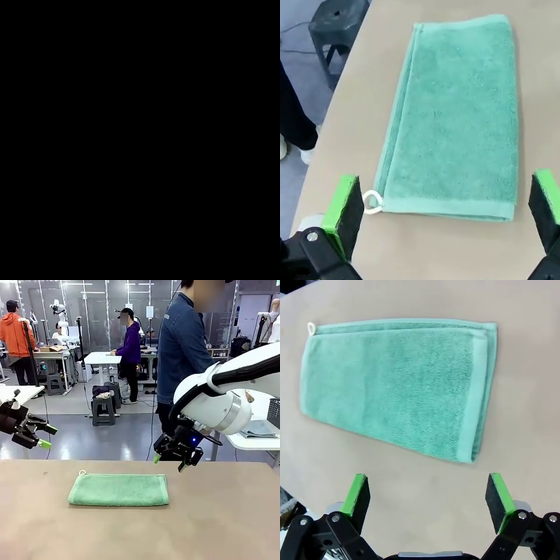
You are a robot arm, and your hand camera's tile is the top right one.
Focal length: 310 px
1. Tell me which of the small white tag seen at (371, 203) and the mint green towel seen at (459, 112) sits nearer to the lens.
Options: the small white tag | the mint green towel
the small white tag
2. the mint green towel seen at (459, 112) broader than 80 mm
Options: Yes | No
Yes
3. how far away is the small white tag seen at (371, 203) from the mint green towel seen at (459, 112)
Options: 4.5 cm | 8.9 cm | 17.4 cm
17.4 cm
